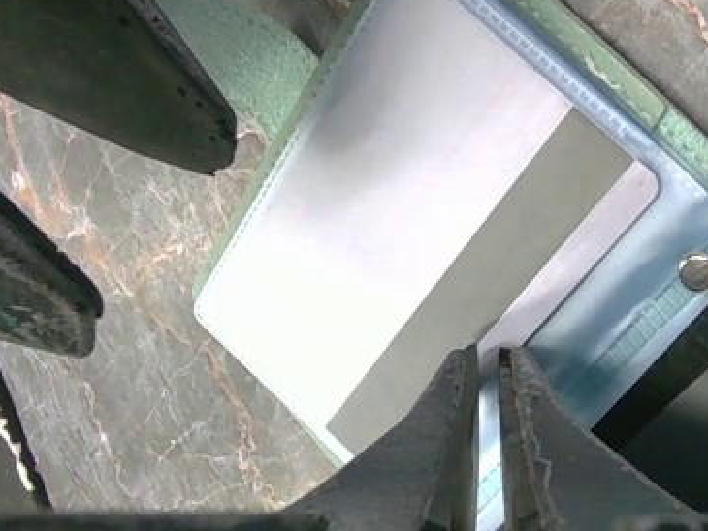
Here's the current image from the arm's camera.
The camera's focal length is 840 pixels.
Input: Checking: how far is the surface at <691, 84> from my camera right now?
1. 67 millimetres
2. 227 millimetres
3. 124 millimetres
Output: 3
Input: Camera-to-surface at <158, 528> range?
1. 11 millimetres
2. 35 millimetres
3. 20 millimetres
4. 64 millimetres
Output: 2
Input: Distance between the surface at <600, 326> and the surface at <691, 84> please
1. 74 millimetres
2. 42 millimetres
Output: 2
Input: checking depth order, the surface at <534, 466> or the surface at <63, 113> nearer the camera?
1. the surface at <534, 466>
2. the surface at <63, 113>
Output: 1
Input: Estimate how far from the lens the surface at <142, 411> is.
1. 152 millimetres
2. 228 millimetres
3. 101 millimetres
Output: 2
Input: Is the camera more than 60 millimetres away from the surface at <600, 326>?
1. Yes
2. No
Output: 1
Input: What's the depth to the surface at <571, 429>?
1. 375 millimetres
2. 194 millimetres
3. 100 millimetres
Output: 3
